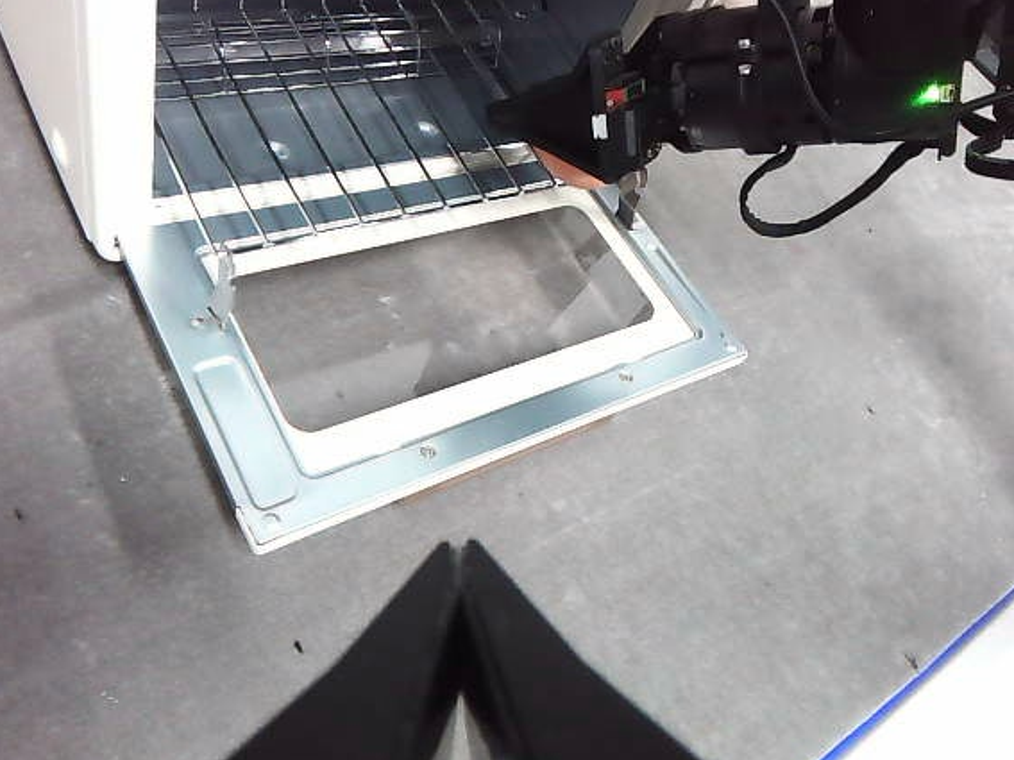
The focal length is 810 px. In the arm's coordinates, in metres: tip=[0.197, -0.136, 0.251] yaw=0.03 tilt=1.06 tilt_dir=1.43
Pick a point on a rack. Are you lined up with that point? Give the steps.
Rack: pixel (322, 108)
Spot straight below the gripper: below the image
Error right in the image ≈ -0.032 m
Error up in the image ≈ 0.359 m
Image right, in the arm's axes = (cos(yaw), sin(yaw)) = (cos(0.03), sin(0.03)) = (1.000, 0.030)
Image up, in the arm's axes = (-sin(yaw), cos(yaw)) = (-0.030, 1.000)
Move = error right · image right + error up · image up = -0.032 · (1.000, 0.030) + 0.359 · (-0.030, 1.000) = (-0.043, 0.358) m
Goal = tip + move = (0.197, -0.136) + (-0.043, 0.358) = (0.154, 0.222) m
Distance to move = √((-0.043)² + 0.358²) = 0.361 m
Lined up (within 0.02 m)? 0.361 ≥ 0.02, so no
